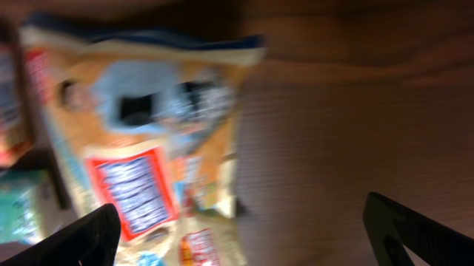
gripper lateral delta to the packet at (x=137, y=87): 6 centimetres left
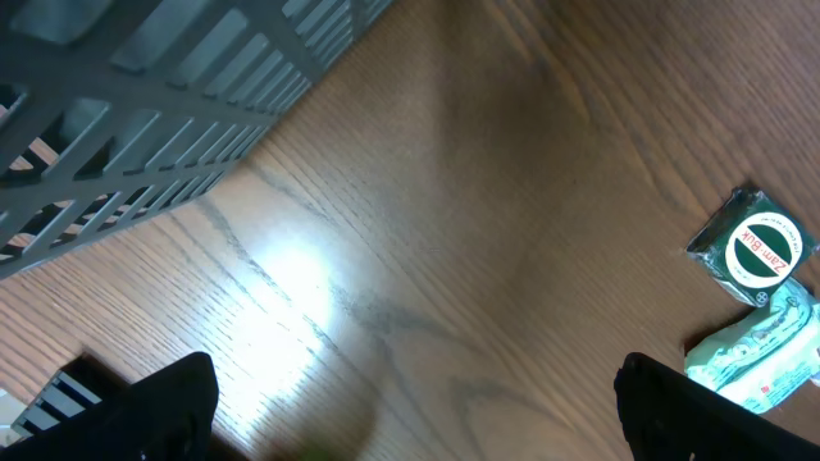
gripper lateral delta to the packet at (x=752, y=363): 25 centimetres right
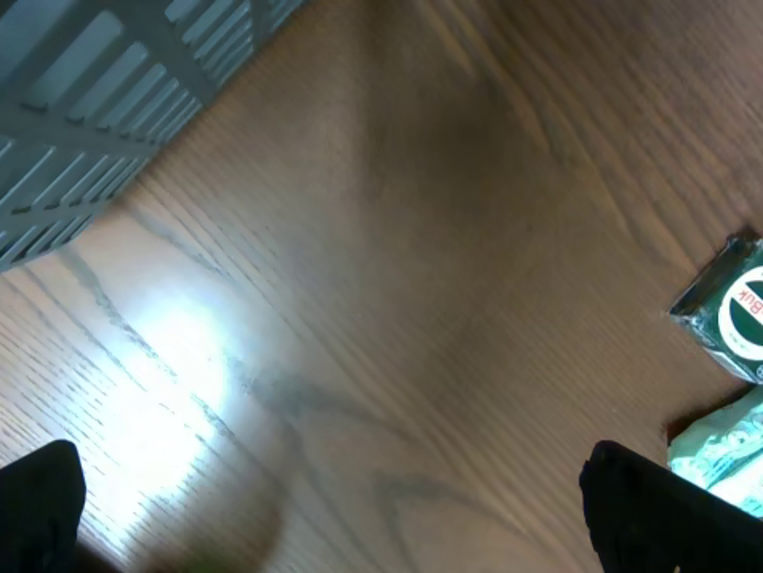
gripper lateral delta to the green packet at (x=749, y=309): 24 centimetres right
